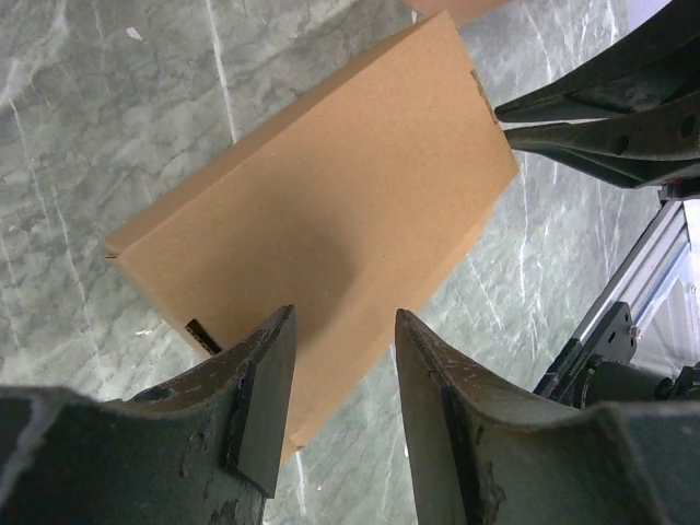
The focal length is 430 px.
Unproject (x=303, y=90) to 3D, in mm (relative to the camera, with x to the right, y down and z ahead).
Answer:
(-23, -89, 217)

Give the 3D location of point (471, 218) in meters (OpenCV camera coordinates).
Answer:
(0.061, -0.023, 0.211)

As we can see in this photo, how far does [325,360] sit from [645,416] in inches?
5.47

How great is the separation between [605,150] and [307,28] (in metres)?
0.152

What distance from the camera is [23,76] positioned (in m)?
0.152

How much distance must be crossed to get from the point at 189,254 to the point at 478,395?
0.100 metres

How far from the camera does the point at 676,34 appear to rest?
0.152 meters

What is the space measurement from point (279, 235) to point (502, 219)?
0.719 feet

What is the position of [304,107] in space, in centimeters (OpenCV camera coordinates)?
(-1.8, -6.3, 17.1)

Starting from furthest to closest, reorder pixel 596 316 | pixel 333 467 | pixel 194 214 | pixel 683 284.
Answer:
pixel 683 284
pixel 596 316
pixel 333 467
pixel 194 214

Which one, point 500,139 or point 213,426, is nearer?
point 213,426

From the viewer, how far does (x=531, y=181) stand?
338 mm

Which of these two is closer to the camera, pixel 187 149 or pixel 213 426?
pixel 213 426

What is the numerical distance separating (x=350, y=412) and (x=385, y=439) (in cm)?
3.7

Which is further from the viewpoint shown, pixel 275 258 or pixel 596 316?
pixel 596 316

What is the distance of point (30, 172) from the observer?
15.6 cm

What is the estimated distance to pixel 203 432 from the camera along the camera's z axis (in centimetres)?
6.8

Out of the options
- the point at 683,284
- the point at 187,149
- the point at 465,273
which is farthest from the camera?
the point at 683,284

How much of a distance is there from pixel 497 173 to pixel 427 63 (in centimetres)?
6.6

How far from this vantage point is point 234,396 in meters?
0.085

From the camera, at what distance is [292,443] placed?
0.165 meters

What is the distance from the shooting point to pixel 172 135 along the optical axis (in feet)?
0.599

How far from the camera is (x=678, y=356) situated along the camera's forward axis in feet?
1.954
